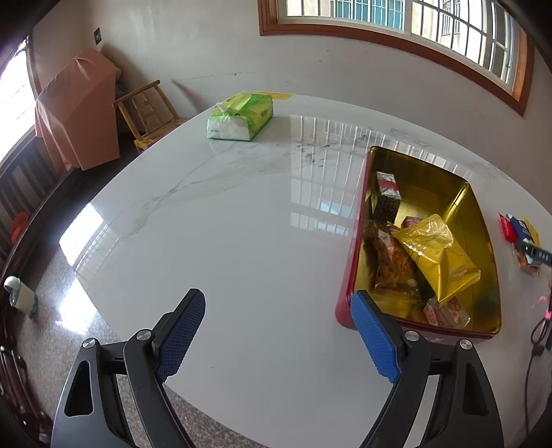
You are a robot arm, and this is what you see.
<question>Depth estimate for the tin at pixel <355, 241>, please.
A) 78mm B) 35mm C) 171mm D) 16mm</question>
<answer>C)</answer>
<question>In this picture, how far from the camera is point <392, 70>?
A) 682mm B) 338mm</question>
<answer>A)</answer>
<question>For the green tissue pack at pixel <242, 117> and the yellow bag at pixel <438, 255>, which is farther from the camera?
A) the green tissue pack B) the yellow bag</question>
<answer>A)</answer>
